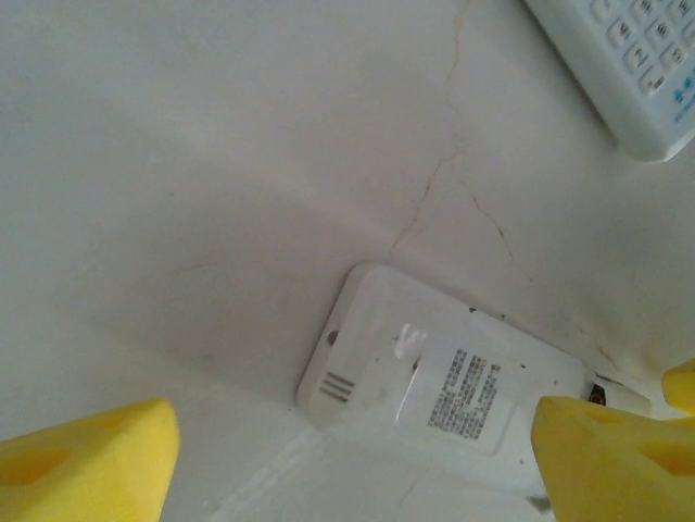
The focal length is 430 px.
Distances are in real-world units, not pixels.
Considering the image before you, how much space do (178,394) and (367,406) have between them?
0.183 feet

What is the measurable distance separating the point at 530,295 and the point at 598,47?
0.091 metres

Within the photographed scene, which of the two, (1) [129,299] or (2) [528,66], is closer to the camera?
(1) [129,299]

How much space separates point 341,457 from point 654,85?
6.68 inches

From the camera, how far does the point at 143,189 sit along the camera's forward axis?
0.391 ft

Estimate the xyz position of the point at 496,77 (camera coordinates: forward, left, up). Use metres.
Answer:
(0.156, -0.055, 0.067)

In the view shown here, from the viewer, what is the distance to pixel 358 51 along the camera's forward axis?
138mm

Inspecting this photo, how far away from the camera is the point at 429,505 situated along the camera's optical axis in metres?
0.155

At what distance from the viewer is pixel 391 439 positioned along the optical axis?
130 millimetres

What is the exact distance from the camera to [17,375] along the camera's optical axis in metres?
0.111

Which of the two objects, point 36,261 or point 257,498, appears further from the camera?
point 257,498

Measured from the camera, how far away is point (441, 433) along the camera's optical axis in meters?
0.136

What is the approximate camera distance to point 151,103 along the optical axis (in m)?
0.119

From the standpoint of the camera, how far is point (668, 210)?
189 millimetres

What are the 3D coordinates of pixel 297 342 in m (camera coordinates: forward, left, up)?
(0.136, 0.016, -0.026)

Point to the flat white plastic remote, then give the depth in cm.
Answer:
[434,371], 13.4 cm

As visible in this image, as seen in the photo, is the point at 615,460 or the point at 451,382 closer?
the point at 615,460

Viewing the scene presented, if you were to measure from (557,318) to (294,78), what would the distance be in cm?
13.4
